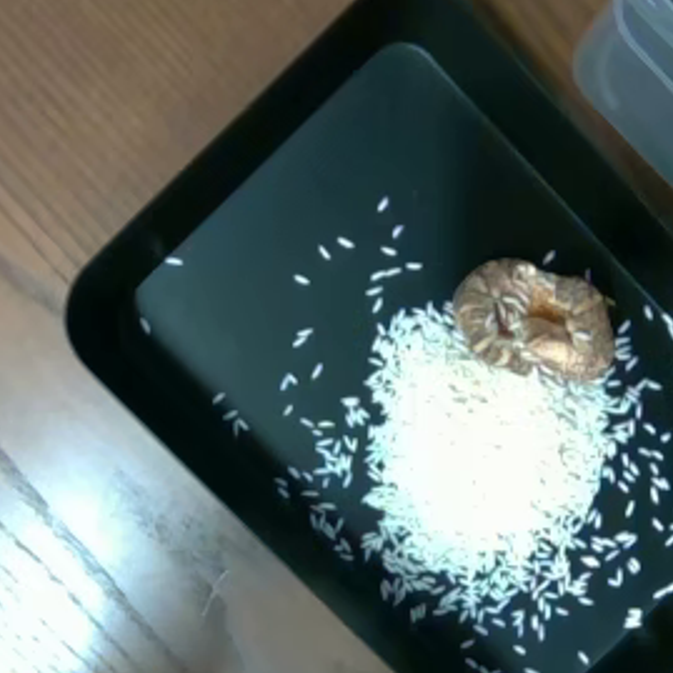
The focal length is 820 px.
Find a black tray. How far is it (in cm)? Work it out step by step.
Location: (406, 133)
Edge pixels: (295, 569), (652, 218)
Size in the image = √((652 - 295)² + (569 - 218)²) = 501 px
Physical size ≈ 19.7 cm
Distance from the camera = focal length × physical size / size in the image = 820 × 19.7 / 501 = 32.2 cm
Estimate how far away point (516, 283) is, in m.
0.316
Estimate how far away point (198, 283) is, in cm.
32.5
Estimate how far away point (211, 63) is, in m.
0.321
